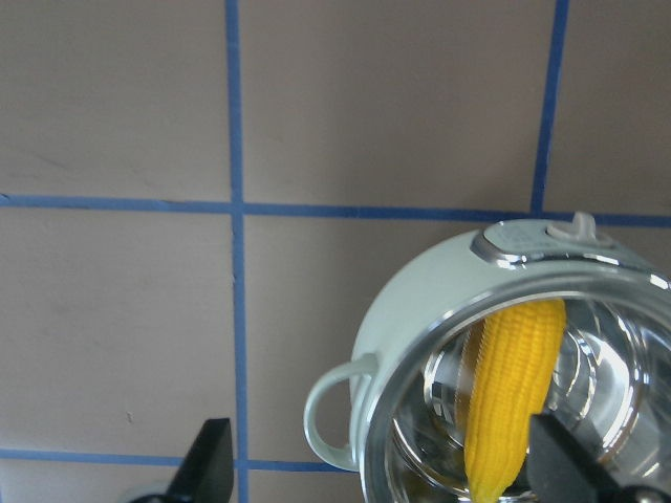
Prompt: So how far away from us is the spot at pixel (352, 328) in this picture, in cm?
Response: It's 40.9 centimeters away.

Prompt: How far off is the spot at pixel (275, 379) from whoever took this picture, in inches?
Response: 16.6 inches, roughly.

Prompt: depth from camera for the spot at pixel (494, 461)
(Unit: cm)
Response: Around 33.5 centimeters.

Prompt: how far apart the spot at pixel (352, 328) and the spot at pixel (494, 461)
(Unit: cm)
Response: Looks like 14.5 centimeters.

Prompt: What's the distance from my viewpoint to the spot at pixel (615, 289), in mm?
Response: I'd estimate 271 millimeters.

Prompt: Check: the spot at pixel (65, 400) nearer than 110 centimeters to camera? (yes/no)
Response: yes

